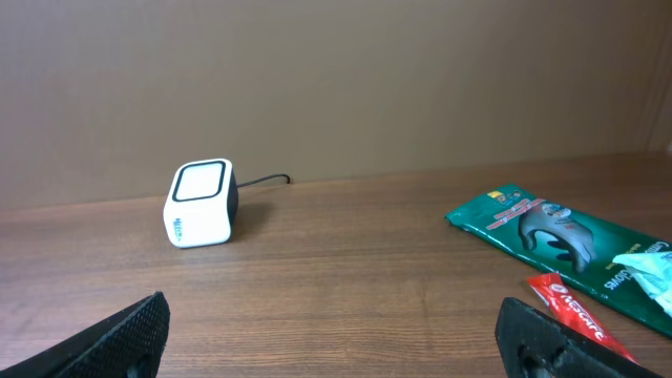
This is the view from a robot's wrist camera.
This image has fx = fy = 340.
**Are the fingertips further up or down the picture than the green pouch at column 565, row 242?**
down

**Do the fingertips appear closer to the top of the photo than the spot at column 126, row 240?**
no

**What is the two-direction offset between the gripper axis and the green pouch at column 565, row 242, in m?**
right 0.260 m / down 0.142 m

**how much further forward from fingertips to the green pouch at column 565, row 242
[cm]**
roughly 25.1 cm

